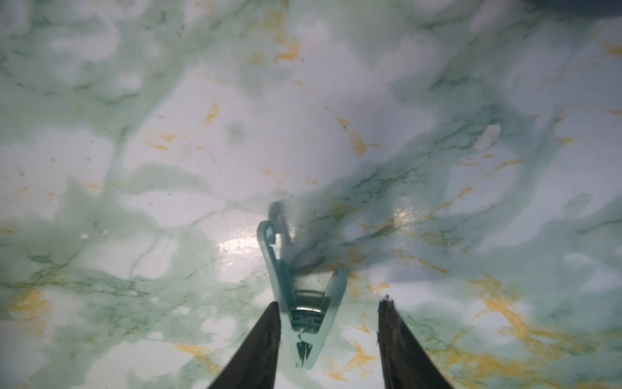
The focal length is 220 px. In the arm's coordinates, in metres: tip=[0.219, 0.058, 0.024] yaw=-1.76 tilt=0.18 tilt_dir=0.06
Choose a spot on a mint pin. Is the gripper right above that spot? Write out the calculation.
Mint pin: at (303, 323)
Where the gripper would land: (325, 287)
Error right in the picture ~ -0.011 m
Error up in the picture ~ -0.017 m
Picture right, in the arm's axes = (cos(yaw), sin(yaw)) = (cos(-1.76), sin(-1.76)) = (-0.188, -0.982)
Picture up, in the arm's axes = (-sin(yaw), cos(yaw)) = (0.982, -0.188)
Move = error right * picture right + error up * picture up = -0.011 * (-0.188, -0.982) + (-0.017) * (0.982, -0.188) = (-0.015, 0.014) m
Goal = tip + move = (0.219, 0.058) + (-0.015, 0.014) = (0.204, 0.072) m
Length of the move = sqrt((-0.015)**2 + 0.014**2) = 0.021 m
Lined up (within 0.02 m)? 0.021 >= 0.02, so no
